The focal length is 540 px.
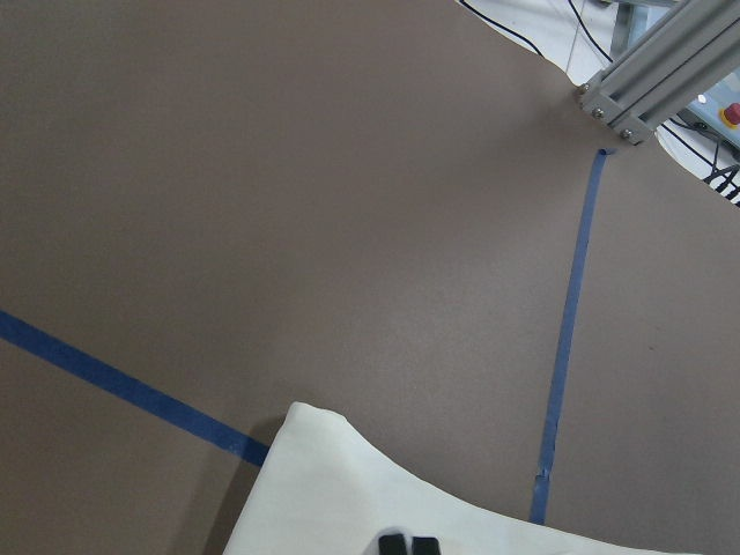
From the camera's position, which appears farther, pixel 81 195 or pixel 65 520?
pixel 81 195

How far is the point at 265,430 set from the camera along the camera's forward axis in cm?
25.8

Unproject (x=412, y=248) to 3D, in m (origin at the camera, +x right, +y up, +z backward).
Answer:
(0.026, 0.021, -0.338)

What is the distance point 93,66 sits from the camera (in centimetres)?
29.8

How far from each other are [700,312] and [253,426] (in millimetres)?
367

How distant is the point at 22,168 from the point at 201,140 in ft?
0.296

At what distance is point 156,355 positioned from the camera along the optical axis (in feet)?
0.825

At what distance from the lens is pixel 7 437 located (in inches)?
8.49

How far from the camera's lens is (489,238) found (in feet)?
1.208

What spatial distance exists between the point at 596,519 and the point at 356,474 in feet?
0.508

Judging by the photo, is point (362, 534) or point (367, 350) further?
point (367, 350)

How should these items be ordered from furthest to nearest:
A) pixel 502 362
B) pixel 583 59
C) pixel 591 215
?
pixel 583 59
pixel 591 215
pixel 502 362

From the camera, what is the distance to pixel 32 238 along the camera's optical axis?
25.0cm

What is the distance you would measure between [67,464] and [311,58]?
0.931ft

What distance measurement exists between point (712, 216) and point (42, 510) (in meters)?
0.549

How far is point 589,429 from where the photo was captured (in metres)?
0.336

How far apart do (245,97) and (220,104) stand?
1.8 cm

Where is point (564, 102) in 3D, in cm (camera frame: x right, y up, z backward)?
(16.9, 15.6, -46.9)

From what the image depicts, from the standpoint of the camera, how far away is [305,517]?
0.787 ft

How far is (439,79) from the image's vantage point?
414mm

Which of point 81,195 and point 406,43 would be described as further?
point 406,43

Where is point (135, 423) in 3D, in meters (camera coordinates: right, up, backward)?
(-0.103, -0.063, -0.237)

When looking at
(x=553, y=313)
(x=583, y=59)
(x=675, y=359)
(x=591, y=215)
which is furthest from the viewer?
(x=583, y=59)
